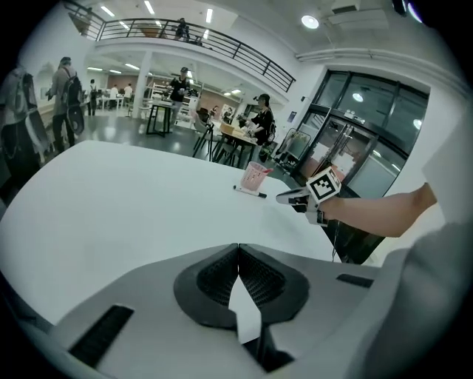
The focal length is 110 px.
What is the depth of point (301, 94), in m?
3.206
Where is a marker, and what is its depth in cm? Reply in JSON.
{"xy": [239, 189], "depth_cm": 42.9}
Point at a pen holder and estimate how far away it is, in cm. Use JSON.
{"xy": [253, 177], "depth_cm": 42.6}
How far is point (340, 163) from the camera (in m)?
2.415
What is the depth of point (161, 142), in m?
2.055
